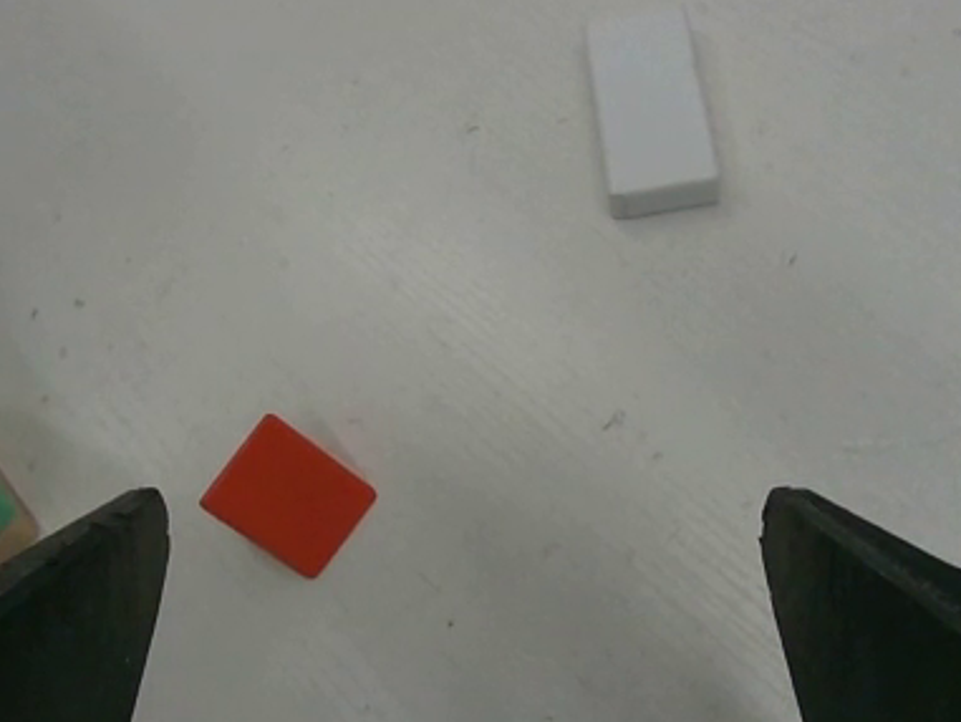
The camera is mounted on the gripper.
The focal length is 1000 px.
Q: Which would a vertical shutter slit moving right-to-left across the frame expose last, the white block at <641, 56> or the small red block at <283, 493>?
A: the small red block
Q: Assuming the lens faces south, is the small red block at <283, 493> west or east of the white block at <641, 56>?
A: east
